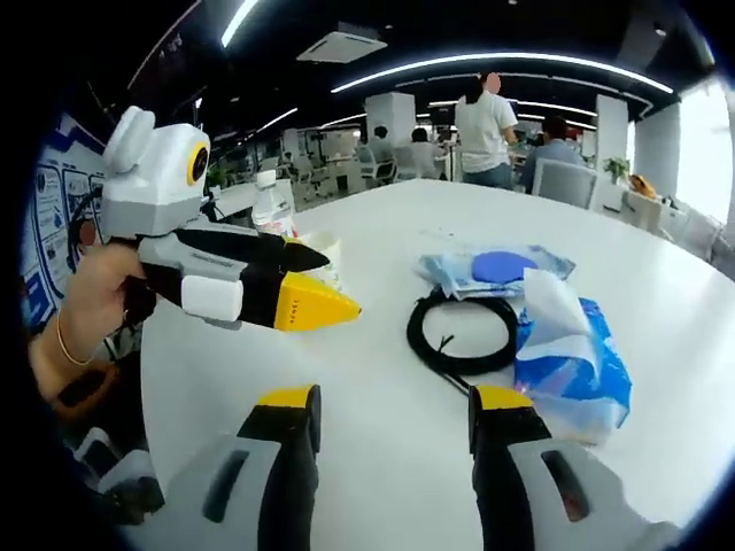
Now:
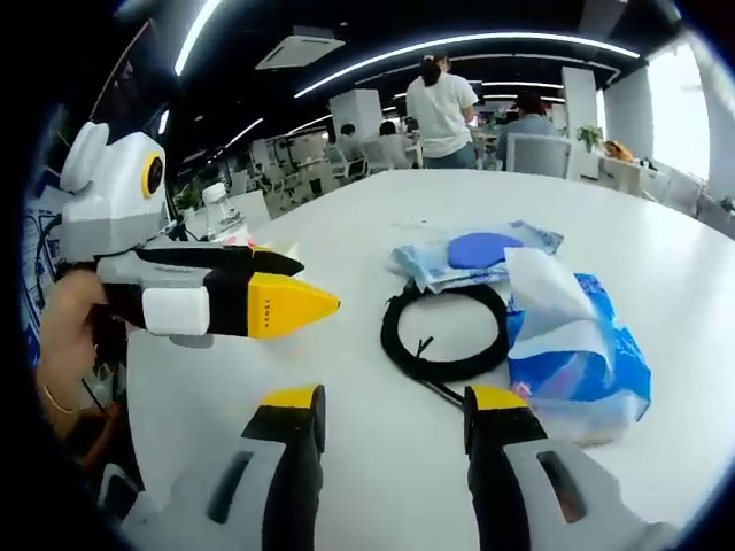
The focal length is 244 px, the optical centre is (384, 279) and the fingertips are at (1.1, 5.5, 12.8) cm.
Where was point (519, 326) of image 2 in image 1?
[527, 335]
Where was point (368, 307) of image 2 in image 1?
[394, 306]
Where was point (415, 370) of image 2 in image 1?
[436, 362]
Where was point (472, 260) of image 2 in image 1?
[492, 275]
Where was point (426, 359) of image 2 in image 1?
[446, 354]
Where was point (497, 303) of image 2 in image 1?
[510, 315]
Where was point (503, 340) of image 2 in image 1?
[512, 345]
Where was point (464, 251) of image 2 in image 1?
[486, 267]
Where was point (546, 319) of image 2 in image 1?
[550, 331]
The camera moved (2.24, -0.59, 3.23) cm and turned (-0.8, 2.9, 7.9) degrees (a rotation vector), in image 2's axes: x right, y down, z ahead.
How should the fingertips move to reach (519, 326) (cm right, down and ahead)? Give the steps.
Match in image 1: (527, 335)
Lens distortion: significant, but it mostly cancels in the depth
Without the rotation = (527, 335) rotated by (0.8, -2.9, -7.9) degrees = (516, 311)
Shift in y = 311 - 326 = -15 px
Pixels from centre = 311 - 279 = 32 px
Depth = (focal length · move down - pixels from centre · move ahead) / shift = (244 · (-0.59) - 32 · 3.23) / (-15) = (-143.96 - 103.36) / (-15) = -247.32 / (-15) = 16.5 cm
Right of the camera ≈ 10.4 cm
Down from the camera ≈ 3.6 cm
Offset = (right, down, depth) - fingertips = (10.4, 3.6, 16.5) - (1.1, 5.5, 12.8) = (9.3, -1.9, 3.7) cm
If I closed now, would that point be between the fingertips? no
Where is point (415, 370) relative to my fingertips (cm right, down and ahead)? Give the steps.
Match in image 1: (436, 362)
Lens distortion: small
Without the rotation = (436, 362) rotated by (0.8, -2.9, -7.9) degrees = (434, 350)
Shift in y = 350 - 370 = -20 px
Pixels from centre = 350 - 279 = 71 px
Depth = (focal length · move down - pixels from centre · move ahead) / shift = (244 · (-0.59) - 71 · 3.23) / (-20) = (-143.96 - 229.33) / (-20) = -373.29 / (-20) = 18.7 cm
Right of the camera ≈ 2.5 cm
Down from the camera ≈ 7.3 cm
Offset = (right, down, depth) - fingertips = (2.5, 7.3, 18.7) - (1.1, 5.5, 12.8) = (1.4, 1.8, 5.9) cm
If I closed now, would that point be between the fingertips? no
